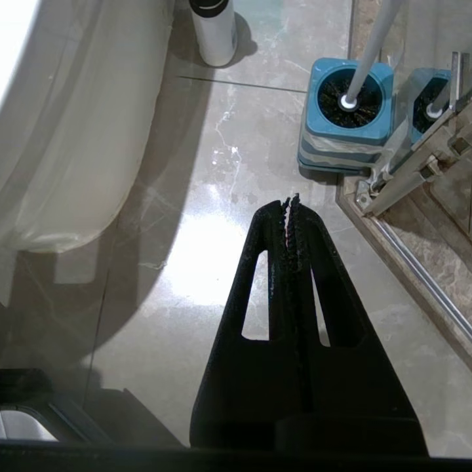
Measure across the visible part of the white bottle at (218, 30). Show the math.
True span ≈ 5.8 cm
Edge pixels: (196, 34), (235, 28)
Span in the image = √((235 − 196)² + (34 − 28)²) = 39 px
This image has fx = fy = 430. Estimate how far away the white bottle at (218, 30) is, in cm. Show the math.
Depth = focal length × true span ÷ span in the image = 430 × 5.8 ÷ 39 = 63.9 cm
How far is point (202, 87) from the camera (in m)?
0.695
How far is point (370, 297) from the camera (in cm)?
63.8
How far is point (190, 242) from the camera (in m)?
0.658
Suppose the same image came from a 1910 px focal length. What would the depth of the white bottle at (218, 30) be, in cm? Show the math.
Depth = focal length × true span ÷ span in the image = 1910 × 5.8 ÷ 39 = 284.1 cm
